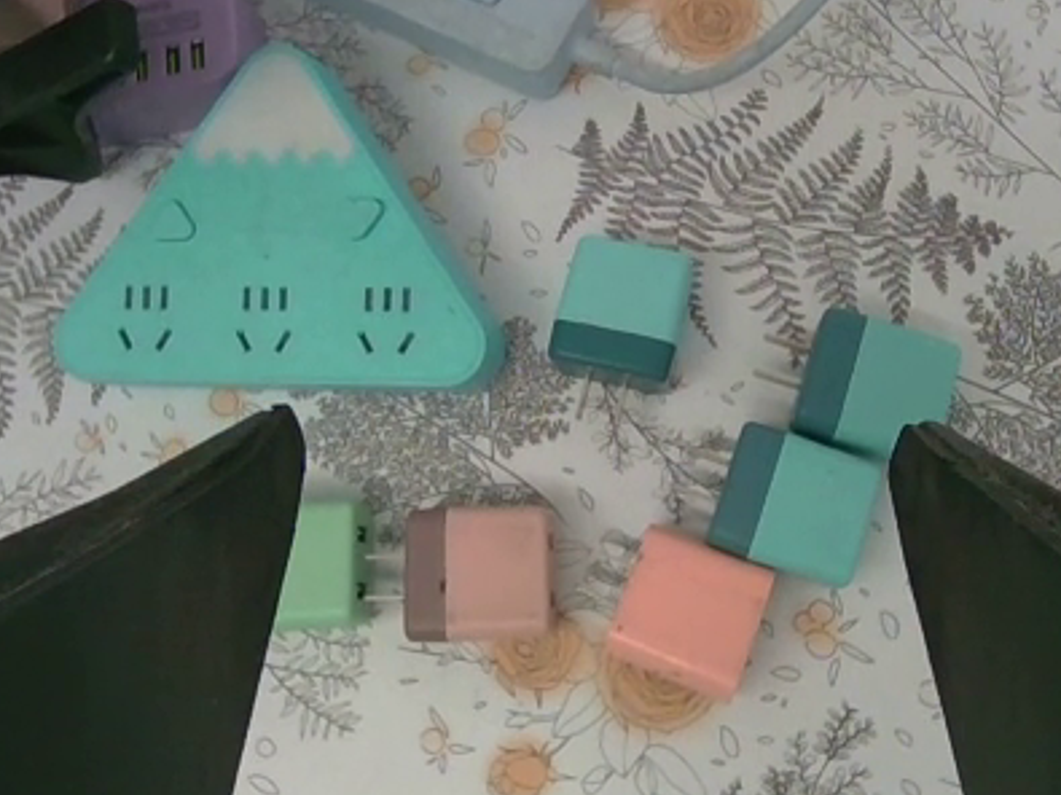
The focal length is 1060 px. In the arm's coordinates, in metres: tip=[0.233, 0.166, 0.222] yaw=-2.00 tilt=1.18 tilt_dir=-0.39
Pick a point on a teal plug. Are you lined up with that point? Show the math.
Teal plug: at (796, 508)
Spot straight below the gripper: (663, 552)
Gap right in the picture: about 0.040 m
Gap up in the picture: about 0.013 m
Picture right, in the arm's axes = (cos(yaw), sin(yaw)) = (cos(-2.00), sin(-2.00)) = (-0.416, -0.909)
Picture up, in the arm's axes = (-sin(yaw), cos(yaw)) = (0.909, -0.416)
Move = gap right * picture right + gap up * picture up = 0.040 * (-0.416, -0.909) + 0.013 * (0.909, -0.416) = (-0.005, -0.042) m
Target = tip + move = (0.233, 0.166) + (-0.005, -0.042) = (0.228, 0.124) m
Distance to move = sqrt((-0.005)^2 + (-0.042)^2) = 0.042 m
Lined up (within 0.02 m)? 0.042 >= 0.02, so no
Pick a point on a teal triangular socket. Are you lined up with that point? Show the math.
Teal triangular socket: at (283, 261)
Spot straight below the gripper: (663, 552)
Gap right in the picture: about -0.125 m
Gap up in the picture: about 0.093 m
Picture right, in the arm's axes = (cos(yaw), sin(yaw)) = (cos(-2.00), sin(-2.00)) = (-0.416, -0.909)
Picture up, in the arm's axes = (-sin(yaw), cos(yaw)) = (0.909, -0.416)
Move = gap right * picture right + gap up * picture up = -0.125 * (-0.416, -0.909) + 0.093 * (0.909, -0.416) = (0.137, 0.075) m
Target = tip + move = (0.233, 0.166) + (0.137, 0.075) = (0.370, 0.241) m
Distance to move = sqrt(0.137^2 + 0.075^2) = 0.156 m
Lined up (within 0.02 m)? 0.156 >= 0.02, so no
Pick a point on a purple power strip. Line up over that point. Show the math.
Purple power strip: at (200, 25)
Spot straight below the gripper: (663, 552)
Gap right in the picture: about -0.169 m
Gap up in the picture: about 0.189 m
Picture right, in the arm's axes = (cos(yaw), sin(yaw)) = (cos(-2.00), sin(-2.00)) = (-0.416, -0.909)
Picture up, in the arm's axes = (-sin(yaw), cos(yaw)) = (0.909, -0.416)
Move = gap right * picture right + gap up * picture up = -0.169 * (-0.416, -0.909) + 0.189 * (0.909, -0.416) = (0.242, 0.075) m
Target = tip + move = (0.233, 0.166) + (0.242, 0.075) = (0.475, 0.241) m
Distance to move = sqrt(0.242^2 + 0.075^2) = 0.253 m
Lined up before moving (within 0.02 m)? 0.253 >= 0.02, so no
